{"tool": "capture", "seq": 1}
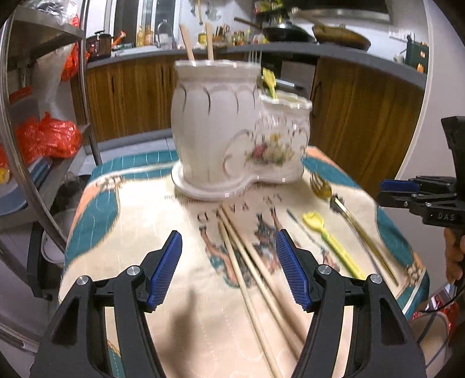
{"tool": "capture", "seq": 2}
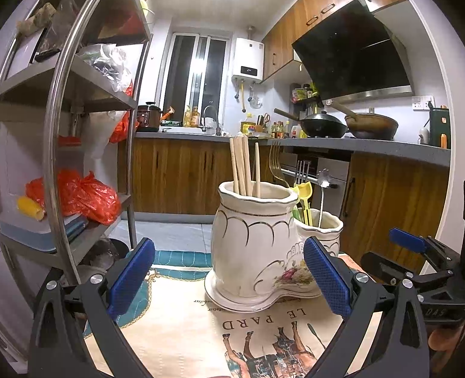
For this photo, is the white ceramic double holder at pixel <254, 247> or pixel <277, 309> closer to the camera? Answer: the white ceramic double holder at pixel <254, 247>
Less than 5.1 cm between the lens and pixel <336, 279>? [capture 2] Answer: no
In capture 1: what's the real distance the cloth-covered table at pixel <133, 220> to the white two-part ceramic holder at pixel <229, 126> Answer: about 14.0 cm
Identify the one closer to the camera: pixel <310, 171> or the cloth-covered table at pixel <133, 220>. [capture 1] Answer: the cloth-covered table at pixel <133, 220>
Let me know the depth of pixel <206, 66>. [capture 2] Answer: about 195.5 cm
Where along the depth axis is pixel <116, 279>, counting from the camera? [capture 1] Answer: about 6.2 cm
